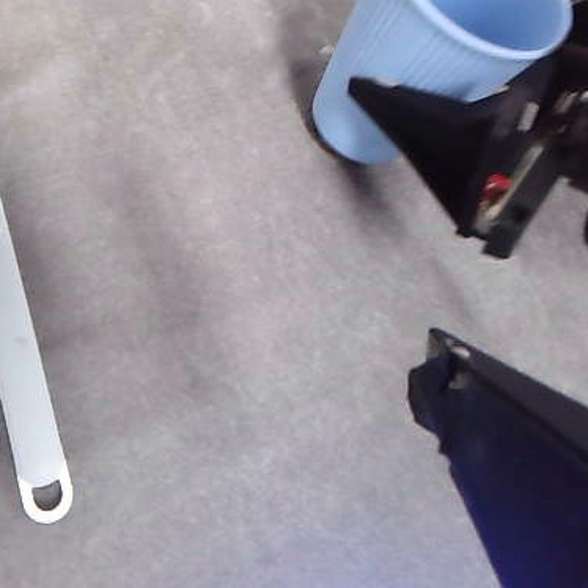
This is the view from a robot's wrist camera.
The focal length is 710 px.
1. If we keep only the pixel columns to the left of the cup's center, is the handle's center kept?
Yes.
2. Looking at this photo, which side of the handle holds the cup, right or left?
Right.
